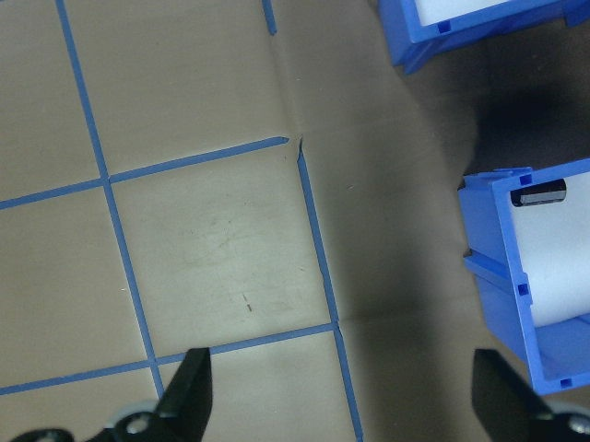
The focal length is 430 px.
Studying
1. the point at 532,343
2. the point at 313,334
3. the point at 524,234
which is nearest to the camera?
the point at 532,343

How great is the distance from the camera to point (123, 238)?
20.71 inches

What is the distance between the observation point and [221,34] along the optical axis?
0.493 meters

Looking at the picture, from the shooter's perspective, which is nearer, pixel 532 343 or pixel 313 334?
pixel 532 343

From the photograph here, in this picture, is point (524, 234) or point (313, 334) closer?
point (524, 234)

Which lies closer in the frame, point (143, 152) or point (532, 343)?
point (532, 343)

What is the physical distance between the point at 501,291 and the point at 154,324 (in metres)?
0.405

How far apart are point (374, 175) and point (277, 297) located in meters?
0.190

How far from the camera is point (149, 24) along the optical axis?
0.495 meters

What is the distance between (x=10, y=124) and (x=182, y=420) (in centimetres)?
54.3

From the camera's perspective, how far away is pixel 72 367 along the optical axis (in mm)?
548

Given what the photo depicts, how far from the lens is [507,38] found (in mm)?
478

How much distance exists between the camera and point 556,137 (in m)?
0.488

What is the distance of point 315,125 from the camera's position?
1.640 feet

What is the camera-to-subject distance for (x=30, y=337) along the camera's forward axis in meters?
0.546

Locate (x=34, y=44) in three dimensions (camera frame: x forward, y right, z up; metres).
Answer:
(0.504, -0.314, 0.210)

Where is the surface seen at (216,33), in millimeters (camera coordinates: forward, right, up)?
(493, -96, 218)

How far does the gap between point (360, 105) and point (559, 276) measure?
294mm

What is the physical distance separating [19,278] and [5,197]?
4.06 inches

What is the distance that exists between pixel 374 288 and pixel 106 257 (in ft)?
1.093

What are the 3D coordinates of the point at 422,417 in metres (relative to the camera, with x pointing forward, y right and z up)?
(0.533, 0.155, -0.246)

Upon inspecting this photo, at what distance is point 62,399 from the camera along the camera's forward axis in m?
0.554

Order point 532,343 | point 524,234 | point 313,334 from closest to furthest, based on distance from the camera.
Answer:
1. point 532,343
2. point 524,234
3. point 313,334
